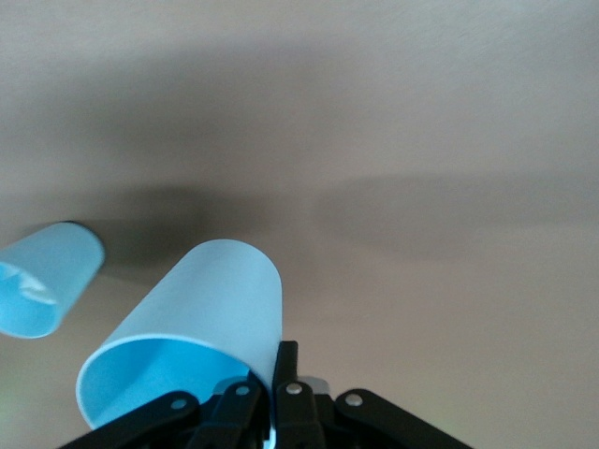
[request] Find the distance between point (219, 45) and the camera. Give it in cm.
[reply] Approximately 26.0 cm
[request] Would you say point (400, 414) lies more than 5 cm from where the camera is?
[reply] Yes
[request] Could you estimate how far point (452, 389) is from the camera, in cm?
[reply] Approximately 40.2 cm
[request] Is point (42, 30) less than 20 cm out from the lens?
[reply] No
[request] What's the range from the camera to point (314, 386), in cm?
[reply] Approximately 37.7 cm
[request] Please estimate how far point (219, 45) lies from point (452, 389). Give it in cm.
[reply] Approximately 41.3 cm
